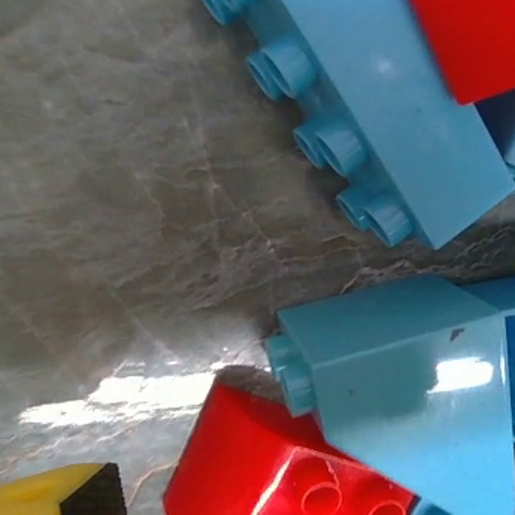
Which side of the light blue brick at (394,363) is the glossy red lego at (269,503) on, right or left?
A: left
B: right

A: left

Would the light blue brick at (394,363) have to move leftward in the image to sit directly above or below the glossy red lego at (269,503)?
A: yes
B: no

A: yes

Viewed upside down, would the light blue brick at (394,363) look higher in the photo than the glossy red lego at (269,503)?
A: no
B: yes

A: no

